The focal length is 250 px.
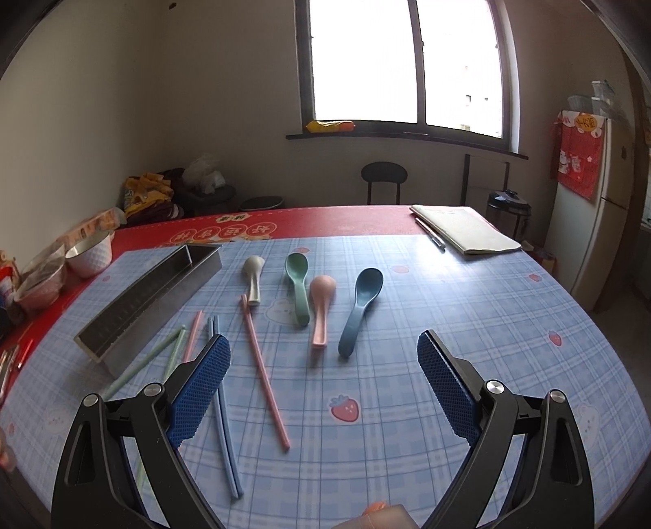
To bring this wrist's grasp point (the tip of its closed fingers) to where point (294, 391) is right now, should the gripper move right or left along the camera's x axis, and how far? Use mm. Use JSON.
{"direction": "left", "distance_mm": 26}

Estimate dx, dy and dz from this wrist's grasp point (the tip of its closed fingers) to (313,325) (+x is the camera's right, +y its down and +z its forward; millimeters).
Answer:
(-11, 28, 164)

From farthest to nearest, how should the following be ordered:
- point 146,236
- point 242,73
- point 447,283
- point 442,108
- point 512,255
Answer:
point 442,108 → point 242,73 → point 146,236 → point 512,255 → point 447,283

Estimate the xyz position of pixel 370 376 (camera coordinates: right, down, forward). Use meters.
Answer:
(0.048, 0.103, 0.227)

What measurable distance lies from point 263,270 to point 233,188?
1019mm

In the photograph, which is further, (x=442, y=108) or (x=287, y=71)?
(x=442, y=108)

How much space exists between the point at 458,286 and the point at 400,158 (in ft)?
3.717

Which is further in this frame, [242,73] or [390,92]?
[390,92]

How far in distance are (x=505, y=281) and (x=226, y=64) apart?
156.1 centimetres

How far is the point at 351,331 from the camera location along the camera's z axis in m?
0.259

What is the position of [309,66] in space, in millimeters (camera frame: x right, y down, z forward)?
(-63, -1149, 1074)

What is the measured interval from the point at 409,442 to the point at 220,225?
0.624 meters

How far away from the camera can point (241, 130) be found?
3.853ft

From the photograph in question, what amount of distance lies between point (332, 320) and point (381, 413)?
0.132m

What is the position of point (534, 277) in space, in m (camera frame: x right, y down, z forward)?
(0.389, 0.013, 0.336)

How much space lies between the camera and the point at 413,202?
1.362 meters

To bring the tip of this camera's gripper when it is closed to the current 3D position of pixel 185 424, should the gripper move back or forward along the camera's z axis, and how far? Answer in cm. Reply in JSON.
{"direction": "back", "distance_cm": 6.5}

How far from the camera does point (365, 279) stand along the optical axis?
34.1 cm

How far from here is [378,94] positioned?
1.179m

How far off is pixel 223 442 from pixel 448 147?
61.66 inches

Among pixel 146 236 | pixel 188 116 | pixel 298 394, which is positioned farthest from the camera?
pixel 188 116

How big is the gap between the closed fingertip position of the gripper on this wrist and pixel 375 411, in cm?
11.7

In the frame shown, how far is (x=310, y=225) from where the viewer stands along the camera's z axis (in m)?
0.567

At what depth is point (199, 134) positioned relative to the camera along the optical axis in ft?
3.819

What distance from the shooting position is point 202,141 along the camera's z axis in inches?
46.68

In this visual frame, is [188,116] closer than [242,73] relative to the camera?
No

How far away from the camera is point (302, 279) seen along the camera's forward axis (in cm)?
35.5
